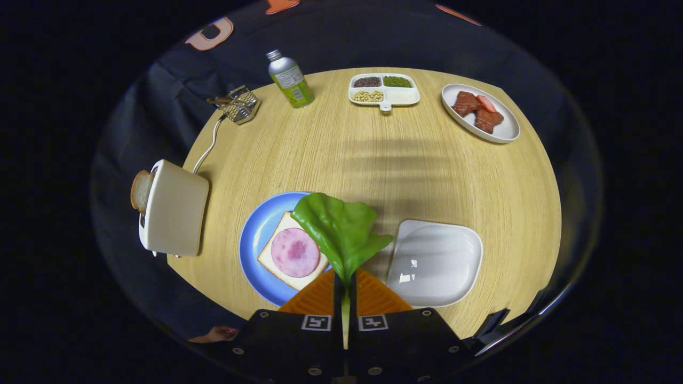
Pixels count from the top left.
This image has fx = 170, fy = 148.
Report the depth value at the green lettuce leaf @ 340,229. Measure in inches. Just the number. 5.8
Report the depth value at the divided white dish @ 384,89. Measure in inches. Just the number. 12.4
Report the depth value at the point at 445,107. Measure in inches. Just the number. 11.0
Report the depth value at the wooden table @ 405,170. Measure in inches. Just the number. 10.3
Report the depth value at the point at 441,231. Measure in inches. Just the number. 8.6
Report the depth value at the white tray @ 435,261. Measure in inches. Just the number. 8.2
